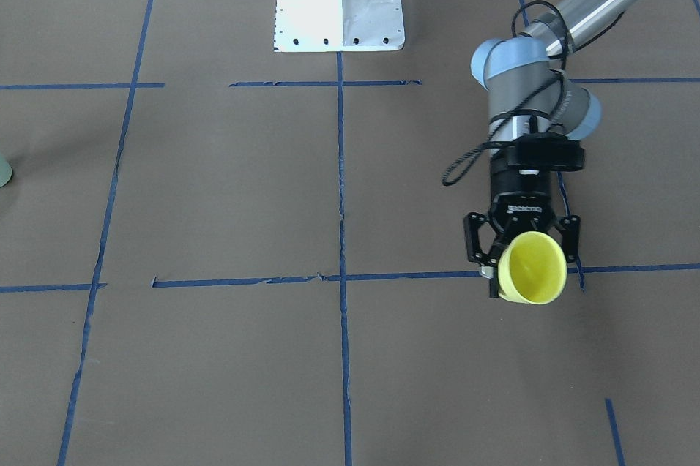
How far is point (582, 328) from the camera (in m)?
0.817
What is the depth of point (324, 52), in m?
1.023
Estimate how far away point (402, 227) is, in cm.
87.9
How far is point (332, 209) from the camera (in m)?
0.882
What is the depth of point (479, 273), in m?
0.850
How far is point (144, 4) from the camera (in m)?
1.061
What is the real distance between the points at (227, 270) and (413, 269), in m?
0.307
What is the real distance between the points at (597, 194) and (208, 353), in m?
0.723
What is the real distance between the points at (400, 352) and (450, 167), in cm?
34.9
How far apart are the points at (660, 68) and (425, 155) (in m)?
0.555
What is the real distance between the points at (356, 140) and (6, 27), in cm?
75.2
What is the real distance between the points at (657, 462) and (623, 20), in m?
0.875
